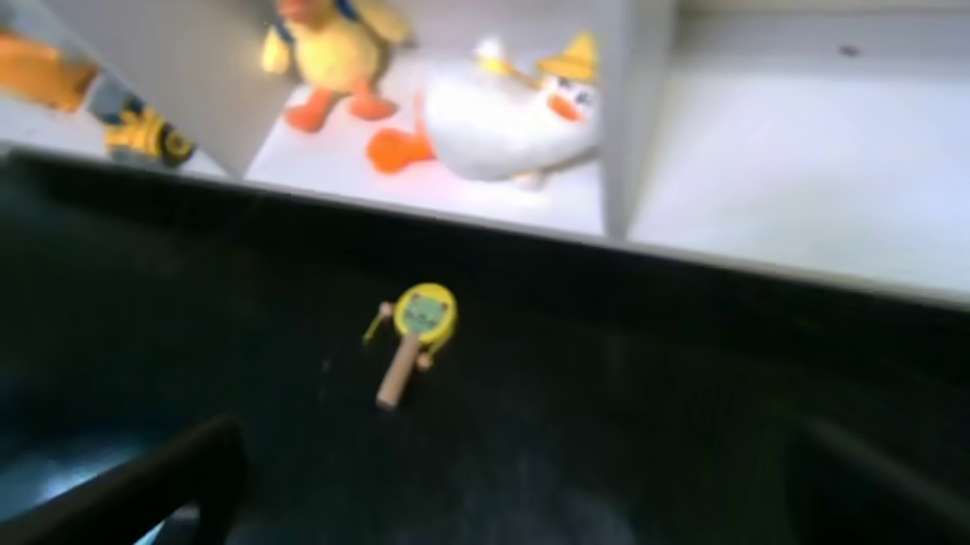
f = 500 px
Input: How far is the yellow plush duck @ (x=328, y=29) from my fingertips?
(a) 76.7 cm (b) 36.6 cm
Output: (b) 36.6 cm
